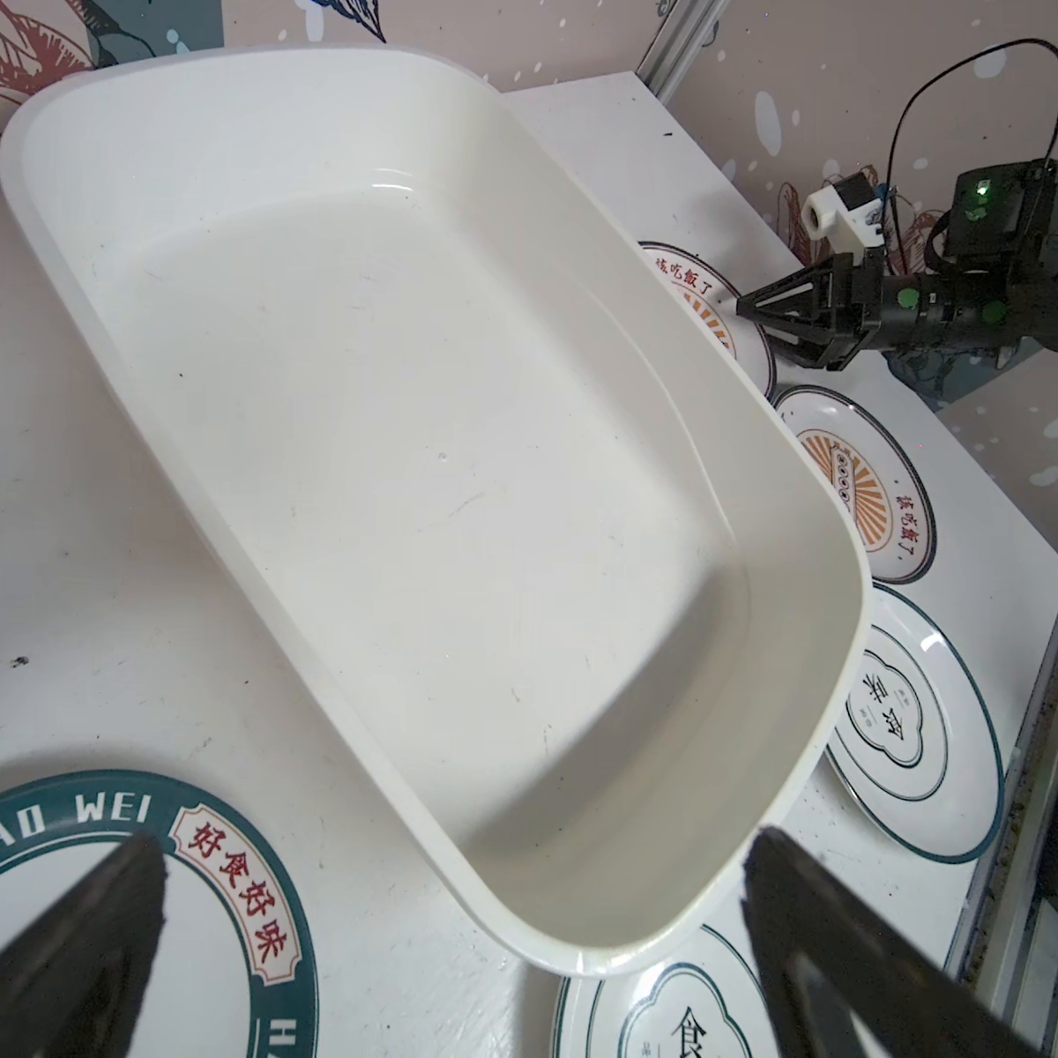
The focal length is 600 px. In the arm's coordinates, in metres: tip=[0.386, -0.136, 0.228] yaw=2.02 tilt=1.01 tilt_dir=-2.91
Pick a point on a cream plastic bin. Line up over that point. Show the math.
Cream plastic bin: at (531, 534)
Spot straight below the gripper: (296, 868)
Offset right in the image ≈ 0.128 m
Offset up in the image ≈ 0.176 m
Image right, in the arm's axes = (cos(yaw), sin(yaw)) = (cos(2.02), sin(2.02)) = (-0.434, 0.901)
Image up, in the arm's axes = (-sin(yaw), cos(yaw)) = (-0.901, -0.434)
Move = offset right · image right + offset up · image up = 0.128 · (-0.434, 0.901) + 0.176 · (-0.901, -0.434) = (-0.214, 0.039) m
New position = tip + move = (0.386, -0.136) + (-0.214, 0.039) = (0.172, -0.097) m
Distance to move = √((-0.214)² + 0.039²) = 0.218 m
Lined up before moving (within 0.02 m)? 0.218 ≥ 0.02, so no
